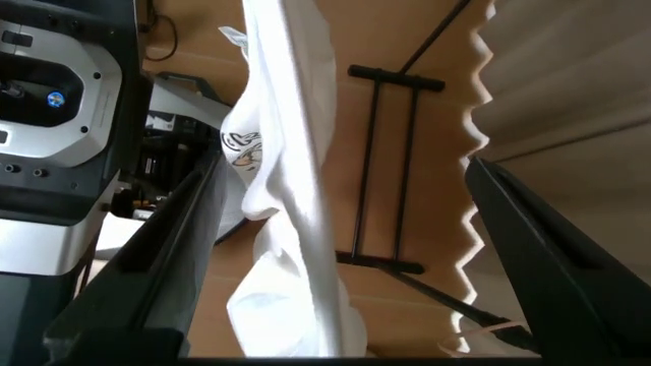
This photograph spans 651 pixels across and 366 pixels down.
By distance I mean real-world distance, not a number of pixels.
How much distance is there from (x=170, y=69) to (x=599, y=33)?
129.2 centimetres

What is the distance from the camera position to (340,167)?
4.096ft

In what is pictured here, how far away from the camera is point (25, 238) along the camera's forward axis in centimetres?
33.3

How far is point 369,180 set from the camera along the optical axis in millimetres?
1261

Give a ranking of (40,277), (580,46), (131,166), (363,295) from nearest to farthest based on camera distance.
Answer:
1. (40,277)
2. (131,166)
3. (580,46)
4. (363,295)

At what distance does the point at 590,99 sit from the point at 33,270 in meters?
1.084

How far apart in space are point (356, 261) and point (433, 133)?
58.8 cm

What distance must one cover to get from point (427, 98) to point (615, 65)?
25.27 inches

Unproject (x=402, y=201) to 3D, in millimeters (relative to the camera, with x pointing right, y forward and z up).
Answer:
(297, 1257, -68)

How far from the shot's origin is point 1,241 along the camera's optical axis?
0.328 m

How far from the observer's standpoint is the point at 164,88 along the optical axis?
98.0 centimetres

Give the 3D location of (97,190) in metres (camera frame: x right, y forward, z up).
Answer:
(-0.270, 0.384, -0.008)

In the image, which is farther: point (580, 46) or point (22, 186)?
point (580, 46)

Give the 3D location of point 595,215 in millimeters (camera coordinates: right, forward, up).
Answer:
(621, 743, -71)

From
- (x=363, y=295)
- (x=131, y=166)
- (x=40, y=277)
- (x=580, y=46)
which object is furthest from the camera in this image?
(x=363, y=295)

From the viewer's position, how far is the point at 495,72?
3.918 feet

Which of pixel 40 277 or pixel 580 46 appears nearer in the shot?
pixel 40 277

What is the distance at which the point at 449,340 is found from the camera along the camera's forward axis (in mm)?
1220

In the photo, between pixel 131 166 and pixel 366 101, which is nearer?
pixel 131 166

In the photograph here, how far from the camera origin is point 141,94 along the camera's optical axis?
1.502ft

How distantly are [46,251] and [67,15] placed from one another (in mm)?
257

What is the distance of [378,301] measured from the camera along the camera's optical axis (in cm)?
122.2

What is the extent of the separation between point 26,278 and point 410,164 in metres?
1.160
